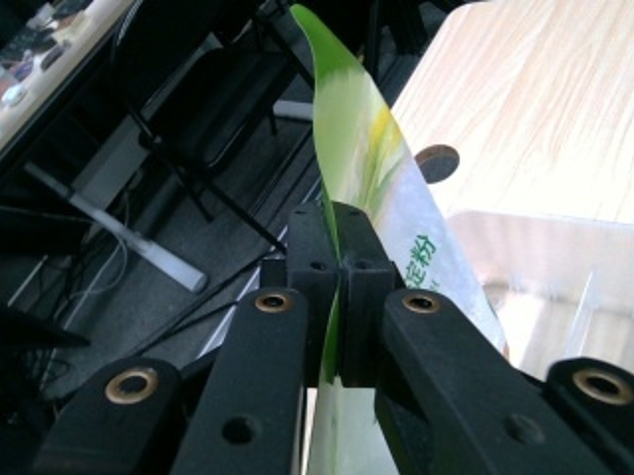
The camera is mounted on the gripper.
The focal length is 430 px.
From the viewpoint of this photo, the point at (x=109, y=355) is 1.48 meters away.
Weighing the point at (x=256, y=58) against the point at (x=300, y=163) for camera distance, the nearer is the point at (x=256, y=58).
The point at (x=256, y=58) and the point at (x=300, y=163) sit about 0.44 meters from each other.
